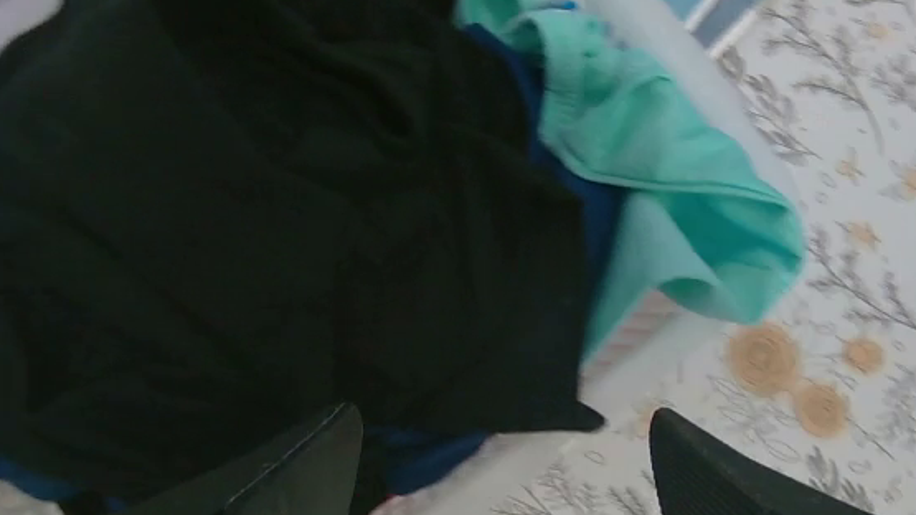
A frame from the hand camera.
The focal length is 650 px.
Suppose someone pokes the black cloth located at (x=271, y=207) so it slides right in the picture; does it go toward the centre or away from the centre of the frame? Answer in JSON.
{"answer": "toward the centre"}

Someone sharing the camera's viewpoint is told to glance toward the black cloth located at (x=271, y=207). With 12 o'clock straight ahead, should they glance nearer 9 o'clock or 3 o'clock? Answer in JSON.
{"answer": "9 o'clock"}

